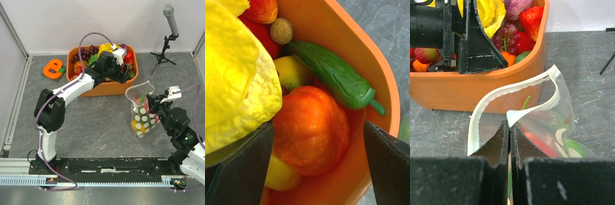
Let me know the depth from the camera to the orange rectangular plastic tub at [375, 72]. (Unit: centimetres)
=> 15.2 centimeters.
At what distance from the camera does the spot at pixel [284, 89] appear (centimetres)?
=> Around 19.5 centimeters.
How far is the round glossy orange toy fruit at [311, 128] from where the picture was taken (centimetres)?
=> Close to 14.7 centimeters.
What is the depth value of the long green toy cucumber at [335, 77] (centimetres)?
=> Roughly 16.1 centimeters.
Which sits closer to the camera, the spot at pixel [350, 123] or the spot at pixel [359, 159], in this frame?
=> The spot at pixel [359, 159] is nearer the lens.
